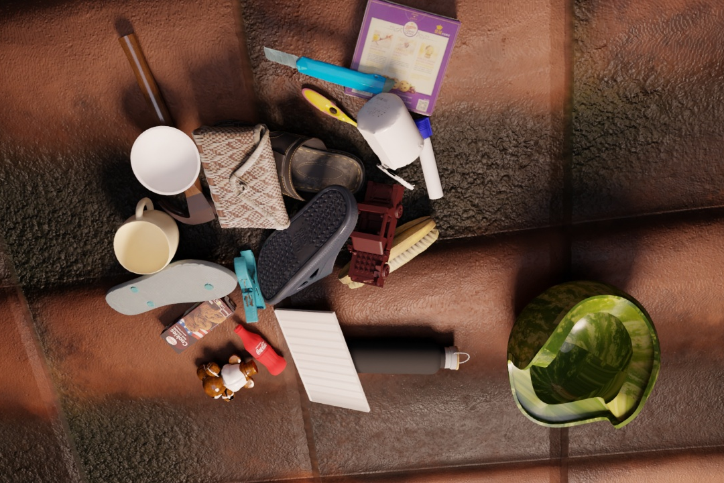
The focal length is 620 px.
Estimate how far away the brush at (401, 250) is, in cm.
105.7
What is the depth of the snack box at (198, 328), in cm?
114.1
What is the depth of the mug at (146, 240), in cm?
104.4
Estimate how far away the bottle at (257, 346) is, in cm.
115.3
